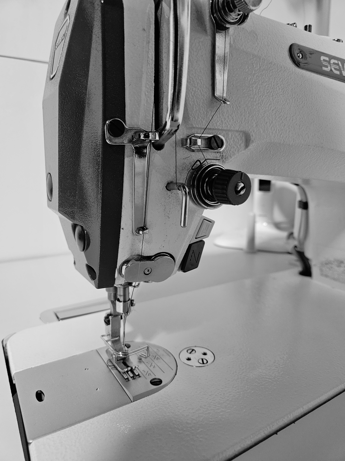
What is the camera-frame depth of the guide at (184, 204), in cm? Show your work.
Edges: (169, 182), (186, 226)
Real size across the view ≈ 2.8 cm
Size in pixels = √((186 - 169)² + (226 - 182)²) = 47 px
Focal length ≈ 310 px
Distance = focal length × real size / size in pixels = 310 × 2.8 / 47 = 18.5 cm
